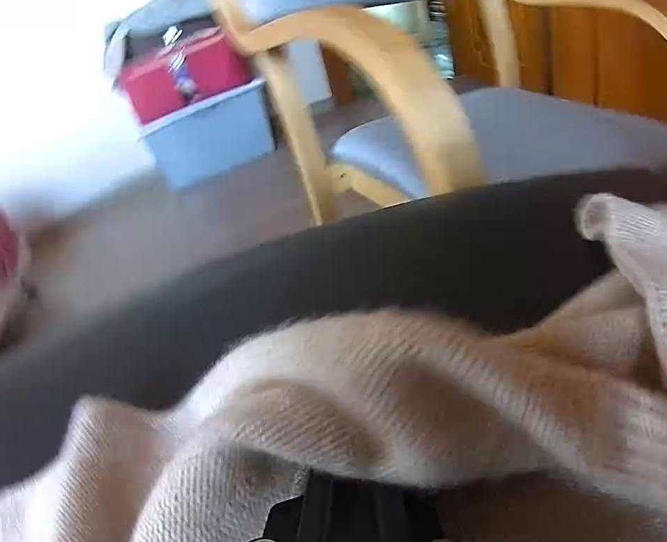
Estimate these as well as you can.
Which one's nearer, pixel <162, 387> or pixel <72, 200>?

Pixel <162, 387>

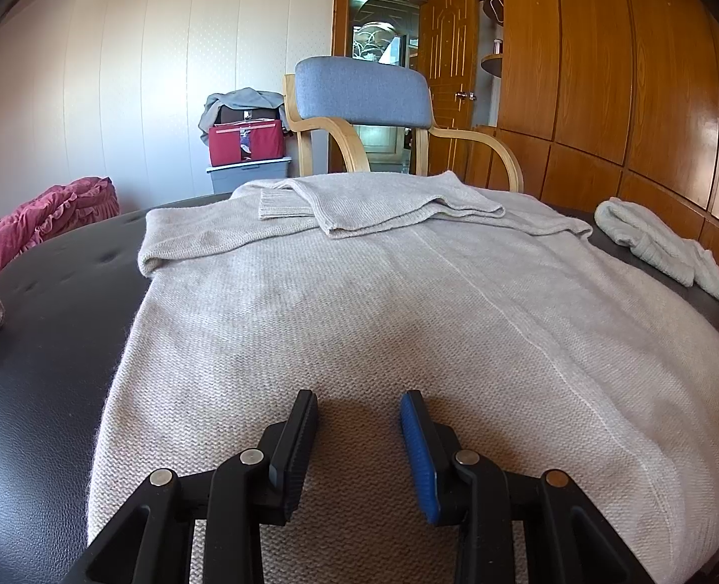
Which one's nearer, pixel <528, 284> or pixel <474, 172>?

Pixel <528, 284>

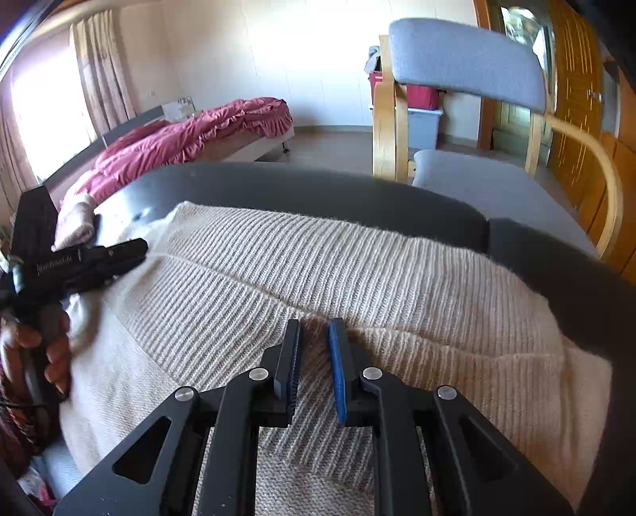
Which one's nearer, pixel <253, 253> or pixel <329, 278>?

Pixel <329, 278>

